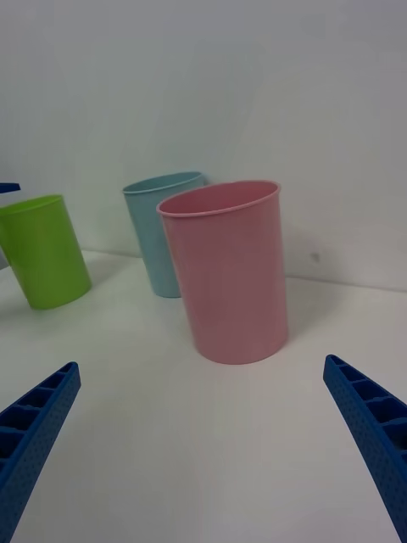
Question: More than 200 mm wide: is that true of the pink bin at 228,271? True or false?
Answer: False

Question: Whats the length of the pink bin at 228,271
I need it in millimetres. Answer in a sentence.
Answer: The maximum extent of the pink bin at 228,271 is roughly 265 mm.

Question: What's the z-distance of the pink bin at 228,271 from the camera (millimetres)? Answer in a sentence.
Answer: Relative to the camera, the pink bin at 228,271 sits at a depth of 387 mm.

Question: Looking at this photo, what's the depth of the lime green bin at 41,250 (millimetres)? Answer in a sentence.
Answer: The picture puts the lime green bin at 41,250 at a depth of 677 mm.

